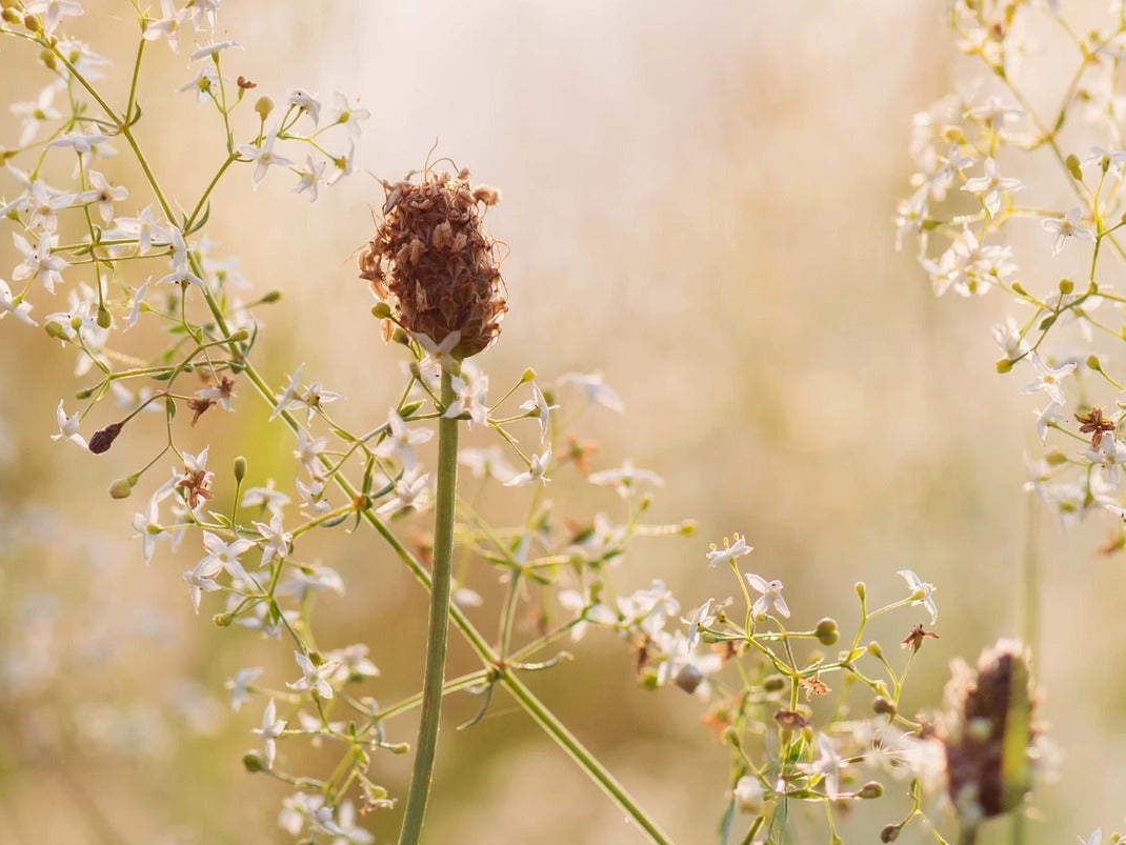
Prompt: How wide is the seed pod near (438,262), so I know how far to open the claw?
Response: ~1.1 centimeters.

